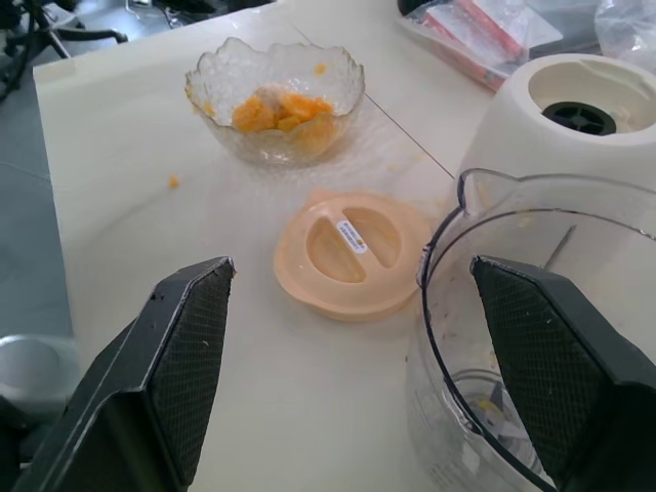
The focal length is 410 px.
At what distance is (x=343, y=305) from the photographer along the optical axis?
305 mm

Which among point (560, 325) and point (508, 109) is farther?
point (508, 109)

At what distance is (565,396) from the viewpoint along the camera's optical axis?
6.6 cm

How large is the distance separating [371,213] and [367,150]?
110 mm

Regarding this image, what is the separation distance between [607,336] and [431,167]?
37.1cm

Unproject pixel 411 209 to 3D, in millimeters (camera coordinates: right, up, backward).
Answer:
(78, 31, -357)

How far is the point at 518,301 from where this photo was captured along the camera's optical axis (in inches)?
3.20

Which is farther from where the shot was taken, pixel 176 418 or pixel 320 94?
pixel 320 94

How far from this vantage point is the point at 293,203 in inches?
15.52

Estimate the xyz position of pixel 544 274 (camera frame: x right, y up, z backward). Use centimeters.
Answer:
(4.4, -0.6, -8.0)

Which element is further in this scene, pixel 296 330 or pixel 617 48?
pixel 617 48

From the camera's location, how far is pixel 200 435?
0.242 ft

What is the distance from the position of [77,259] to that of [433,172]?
0.353 metres

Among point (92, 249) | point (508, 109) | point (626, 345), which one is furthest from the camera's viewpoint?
point (92, 249)

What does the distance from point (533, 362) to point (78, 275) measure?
1.277ft

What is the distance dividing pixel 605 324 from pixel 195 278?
72mm

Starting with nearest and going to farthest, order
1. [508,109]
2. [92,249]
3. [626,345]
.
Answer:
[626,345] → [508,109] → [92,249]

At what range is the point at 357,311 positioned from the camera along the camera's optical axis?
11.89 inches

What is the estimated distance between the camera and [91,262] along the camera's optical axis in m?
0.371

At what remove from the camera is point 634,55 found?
1.476ft

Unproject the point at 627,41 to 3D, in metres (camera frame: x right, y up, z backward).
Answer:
(0.349, 0.233, -0.460)

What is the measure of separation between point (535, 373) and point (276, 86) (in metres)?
0.445

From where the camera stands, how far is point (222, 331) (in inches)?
3.65
